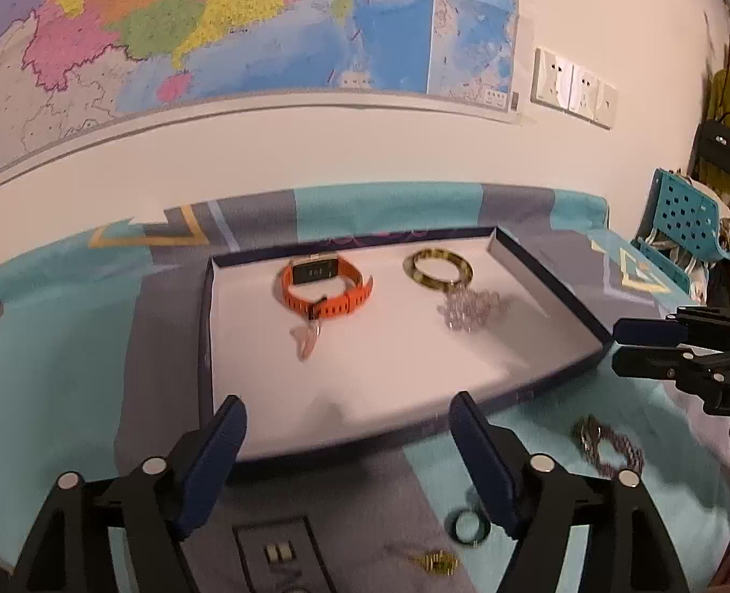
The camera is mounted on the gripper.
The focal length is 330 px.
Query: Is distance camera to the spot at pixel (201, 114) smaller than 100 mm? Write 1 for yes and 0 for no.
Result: 0
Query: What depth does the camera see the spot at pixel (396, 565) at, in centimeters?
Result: 11.9 cm
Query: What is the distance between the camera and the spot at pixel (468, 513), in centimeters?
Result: 14.2 cm
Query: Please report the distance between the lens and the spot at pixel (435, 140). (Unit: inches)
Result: 14.7 in
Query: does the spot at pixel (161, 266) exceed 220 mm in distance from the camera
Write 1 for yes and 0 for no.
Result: 1
